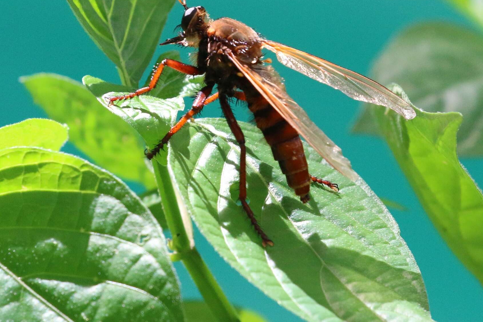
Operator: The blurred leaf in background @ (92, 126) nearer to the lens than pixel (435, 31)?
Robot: yep
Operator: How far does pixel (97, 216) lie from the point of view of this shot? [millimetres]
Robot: 79 millimetres
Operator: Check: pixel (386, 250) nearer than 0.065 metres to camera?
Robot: nope
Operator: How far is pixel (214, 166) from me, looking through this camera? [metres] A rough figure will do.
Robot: 0.09 metres
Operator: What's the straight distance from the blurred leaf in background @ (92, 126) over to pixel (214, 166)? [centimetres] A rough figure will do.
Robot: 3 centimetres
